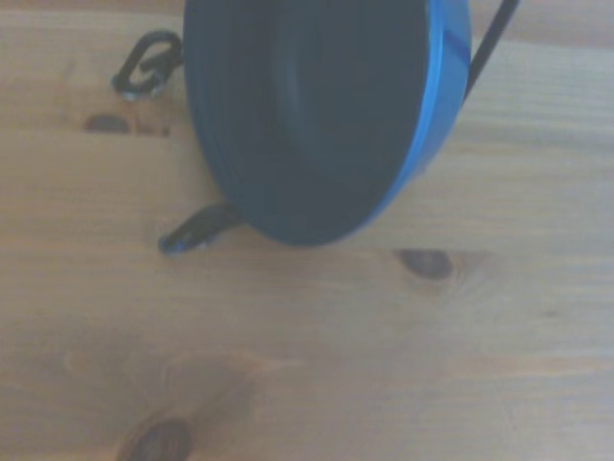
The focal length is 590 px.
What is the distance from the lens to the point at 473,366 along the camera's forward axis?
0.883 ft

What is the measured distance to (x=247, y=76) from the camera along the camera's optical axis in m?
0.272

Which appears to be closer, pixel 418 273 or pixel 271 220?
pixel 271 220

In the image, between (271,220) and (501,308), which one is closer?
(271,220)

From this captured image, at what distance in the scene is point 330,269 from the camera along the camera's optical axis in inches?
10.63

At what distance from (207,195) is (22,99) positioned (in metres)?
0.093

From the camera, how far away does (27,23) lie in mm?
276

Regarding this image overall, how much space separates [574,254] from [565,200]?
2.7cm

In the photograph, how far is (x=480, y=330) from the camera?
0.273 m

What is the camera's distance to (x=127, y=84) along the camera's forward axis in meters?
0.273

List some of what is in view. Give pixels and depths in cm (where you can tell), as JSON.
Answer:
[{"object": "wire rack", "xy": [197, 228]}, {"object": "bowl", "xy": [307, 114], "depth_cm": 27.3}]

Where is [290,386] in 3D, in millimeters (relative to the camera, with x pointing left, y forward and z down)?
(7, 257, 67)

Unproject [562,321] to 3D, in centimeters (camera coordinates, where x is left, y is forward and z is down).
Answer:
(-12.1, 27.9, 4.1)

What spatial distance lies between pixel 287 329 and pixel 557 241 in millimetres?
138

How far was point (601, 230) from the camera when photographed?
0.291 metres

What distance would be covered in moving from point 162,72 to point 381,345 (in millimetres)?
159

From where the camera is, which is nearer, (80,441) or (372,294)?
(80,441)

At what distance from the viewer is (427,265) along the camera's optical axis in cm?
27.6
